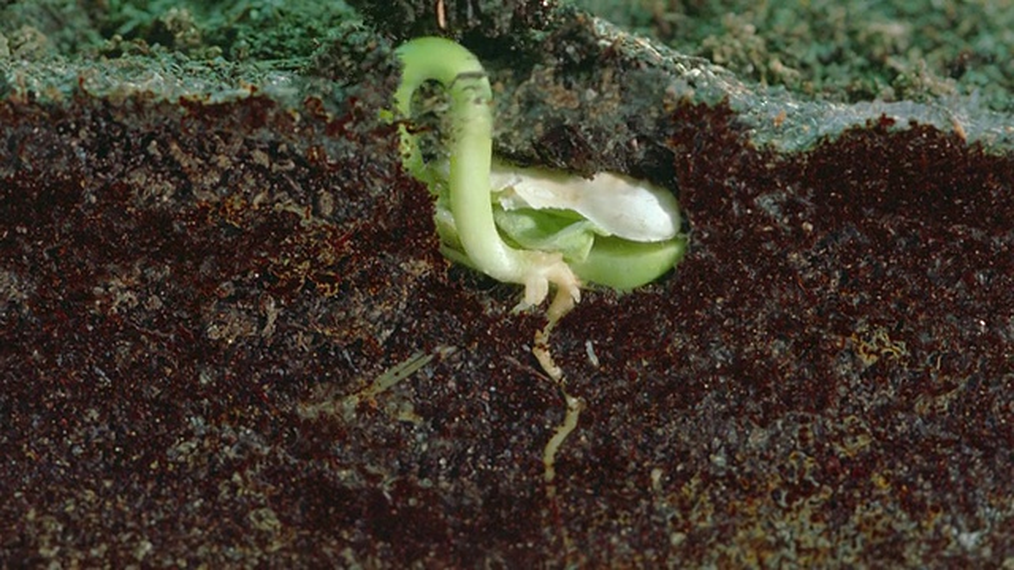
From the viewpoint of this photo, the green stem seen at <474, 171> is 14.0cm away.
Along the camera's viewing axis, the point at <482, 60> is 14.3cm out.
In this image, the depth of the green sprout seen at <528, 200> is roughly 14.3cm.
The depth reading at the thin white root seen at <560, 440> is 14.9cm.
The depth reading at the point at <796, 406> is 14.9cm.
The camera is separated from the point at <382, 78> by 13.8cm.
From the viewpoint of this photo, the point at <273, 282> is 14.4cm away.
